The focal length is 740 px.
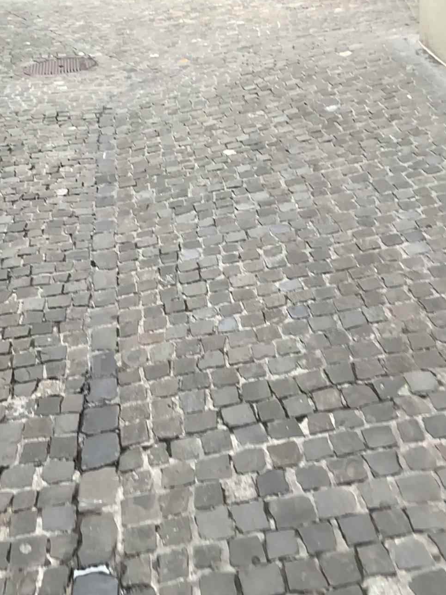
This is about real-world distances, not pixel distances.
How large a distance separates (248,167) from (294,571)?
264 centimetres

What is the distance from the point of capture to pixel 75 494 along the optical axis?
6.96ft

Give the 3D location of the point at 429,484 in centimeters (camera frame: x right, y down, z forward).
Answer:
(55, 49, 201)

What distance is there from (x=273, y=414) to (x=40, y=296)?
1.30 metres

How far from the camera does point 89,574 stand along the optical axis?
1880 mm

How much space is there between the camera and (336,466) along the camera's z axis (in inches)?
82.8

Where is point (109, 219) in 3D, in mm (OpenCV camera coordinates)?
(-577, -396, 3743)

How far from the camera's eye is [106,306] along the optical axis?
9.92 ft

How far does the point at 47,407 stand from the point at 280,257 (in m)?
1.20

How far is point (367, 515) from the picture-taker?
194 centimetres

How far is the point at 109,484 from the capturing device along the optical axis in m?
2.14

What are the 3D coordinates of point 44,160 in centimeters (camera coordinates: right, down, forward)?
(-115, -88, 468)

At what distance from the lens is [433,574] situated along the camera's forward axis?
1.77 metres

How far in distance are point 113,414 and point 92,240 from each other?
4.43ft

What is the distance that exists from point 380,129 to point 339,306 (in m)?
1.89

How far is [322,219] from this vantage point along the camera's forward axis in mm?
3424

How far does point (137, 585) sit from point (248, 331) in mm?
1104

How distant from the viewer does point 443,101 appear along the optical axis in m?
4.62
